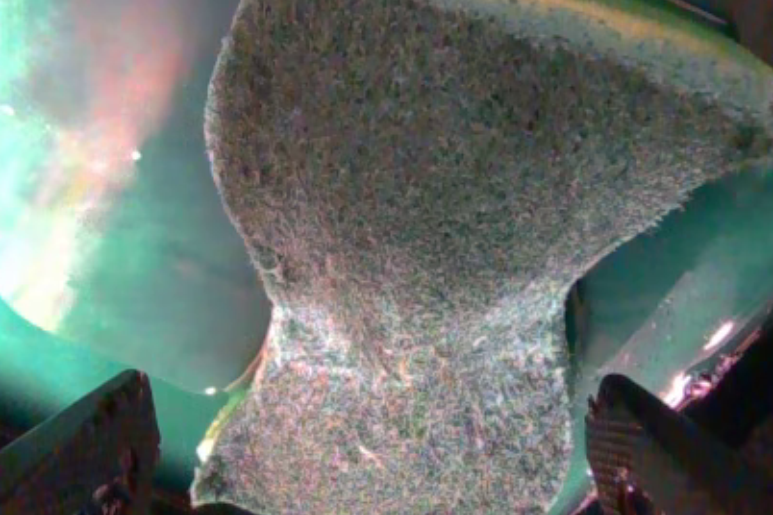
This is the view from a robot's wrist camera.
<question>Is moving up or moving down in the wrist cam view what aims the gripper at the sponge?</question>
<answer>up</answer>
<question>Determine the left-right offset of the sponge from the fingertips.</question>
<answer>right by 12 millimetres</answer>
